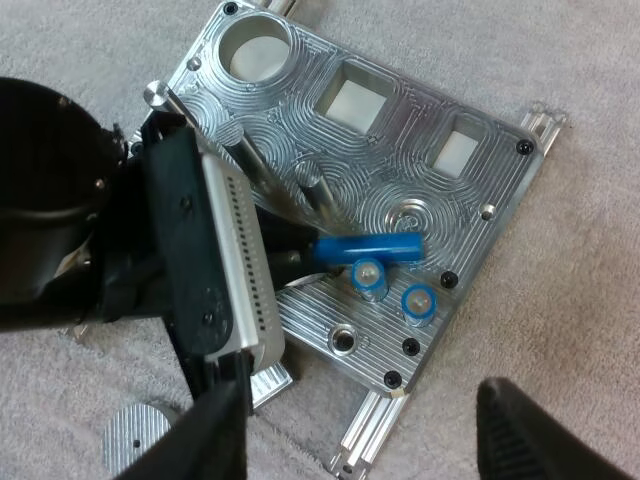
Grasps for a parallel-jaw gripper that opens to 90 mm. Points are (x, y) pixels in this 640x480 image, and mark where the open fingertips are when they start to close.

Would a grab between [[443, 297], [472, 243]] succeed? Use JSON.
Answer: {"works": false, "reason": "finger_hits_object"}

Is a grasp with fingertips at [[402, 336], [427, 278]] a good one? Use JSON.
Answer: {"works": true}

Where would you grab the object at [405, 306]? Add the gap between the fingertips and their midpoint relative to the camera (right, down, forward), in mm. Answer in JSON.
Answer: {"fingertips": [[403, 350], [432, 267]], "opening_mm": 50, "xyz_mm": [52, 34, 347]}

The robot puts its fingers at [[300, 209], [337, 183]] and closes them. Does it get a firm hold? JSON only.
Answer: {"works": true}

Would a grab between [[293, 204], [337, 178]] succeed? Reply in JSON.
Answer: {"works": true}

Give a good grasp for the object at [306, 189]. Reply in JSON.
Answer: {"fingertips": [[289, 206], [344, 178]]}

